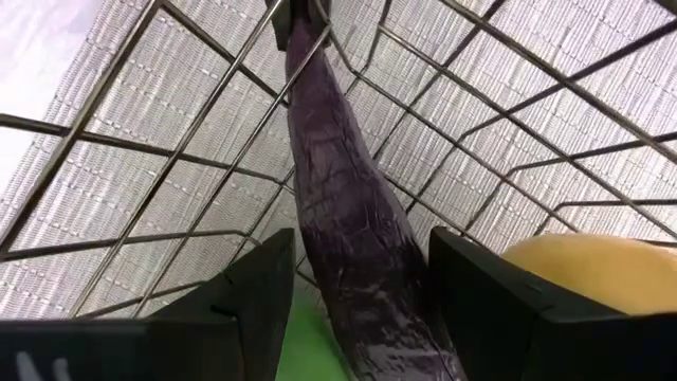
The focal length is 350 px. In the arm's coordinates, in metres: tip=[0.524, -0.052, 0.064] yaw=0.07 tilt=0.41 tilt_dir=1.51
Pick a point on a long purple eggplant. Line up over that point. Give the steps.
Long purple eggplant: at (365, 257)
Going straight down, the gripper lands at: (369, 246)
Error right in the picture ≈ -0.003 m
Error up in the picture ≈ -0.002 m
Picture right, in the arm's axes = (cos(yaw), sin(yaw)) = (cos(0.07), sin(0.07)) = (0.998, 0.070)
Picture up, in the arm's axes = (-sin(yaw), cos(yaw)) = (-0.070, 0.998)
Move = error right × picture right + error up × picture up = -0.003 × (0.998, 0.070) + (-0.002) × (-0.070, 0.998) = (-0.003, -0.002) m
Goal = tip + move = (0.524, -0.052) + (-0.003, -0.002) = (0.521, -0.054) m
Distance to move = √((-0.003)² + (-0.002)²) = 0.004 m
Already lined up (within 0.02 m)? 0.004 < 0.02, so yes
